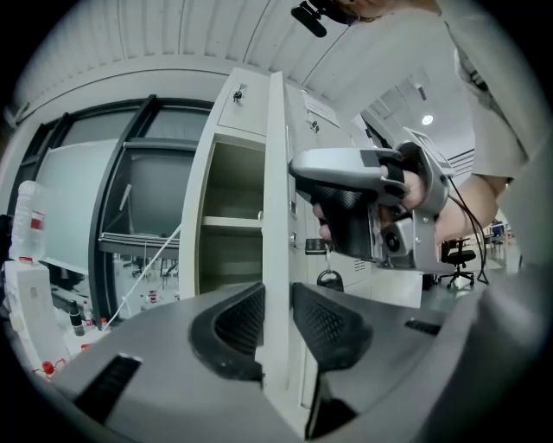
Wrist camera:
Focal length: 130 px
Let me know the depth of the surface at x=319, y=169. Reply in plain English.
It's 101 millimetres away.
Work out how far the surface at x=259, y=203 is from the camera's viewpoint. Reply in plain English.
It's roughly 688 millimetres from the lens.
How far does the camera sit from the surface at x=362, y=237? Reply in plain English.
The depth is 124 millimetres.
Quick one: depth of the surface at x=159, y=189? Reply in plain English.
Approximately 852 millimetres.
